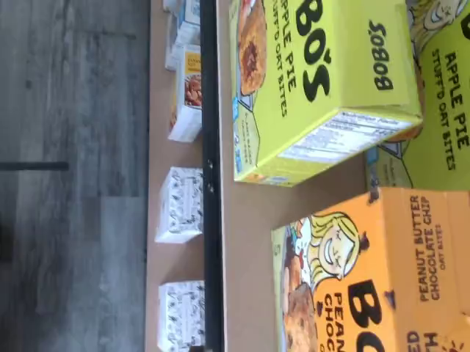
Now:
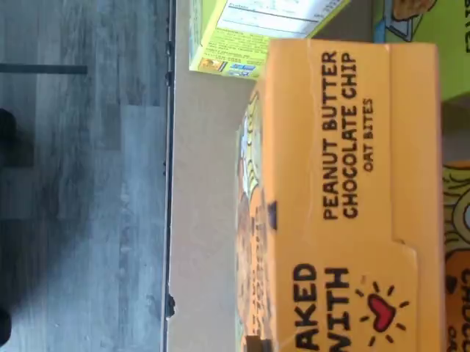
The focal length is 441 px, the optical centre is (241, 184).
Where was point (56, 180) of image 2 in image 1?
[35, 273]
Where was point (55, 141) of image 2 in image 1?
[35, 234]
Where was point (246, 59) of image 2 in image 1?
[286, 174]
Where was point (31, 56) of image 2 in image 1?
[15, 155]
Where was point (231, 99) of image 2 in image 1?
[266, 201]
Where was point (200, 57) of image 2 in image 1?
[250, 172]
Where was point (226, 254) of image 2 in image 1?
[271, 327]
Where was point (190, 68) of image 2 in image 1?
[235, 179]
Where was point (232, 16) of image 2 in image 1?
[292, 151]
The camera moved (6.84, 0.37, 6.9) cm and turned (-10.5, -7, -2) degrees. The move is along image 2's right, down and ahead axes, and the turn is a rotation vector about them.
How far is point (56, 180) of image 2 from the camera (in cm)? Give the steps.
In image 1: (35, 273)
Lens distortion: small
Corrected for the turn = (35, 273) rotated by (10.5, 7, 2) degrees = (99, 183)
Shift in x = 99 - 56 = 43 px
Pixels from centre = 99 - 241 = -142 px
Depth = (focal length · move right - pixels from centre · move ahead) / shift = (441 · 6.84 - (-142) · 6.9) / 43 = (3016.44 - (-979.8)) / 43 = 3996.24 / 43 = 92.9 cm
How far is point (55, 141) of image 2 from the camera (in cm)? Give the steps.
In image 1: (35, 234)
Lens distortion: small
Corrected for the turn = (35, 234) rotated by (10.5, 7, 2) degrees = (98, 146)
Shift in x = 98 - 55 = 43 px
Pixels from centre = 98 - 241 = -143 px
Depth = (focal length · move right - pixels from centre · move ahead) / shift = (441 · 6.84 - (-143) · 6.9) / 43 = (3016.44 - (-986.7)) / 43 = 4003.14 / 43 = 93.1 cm
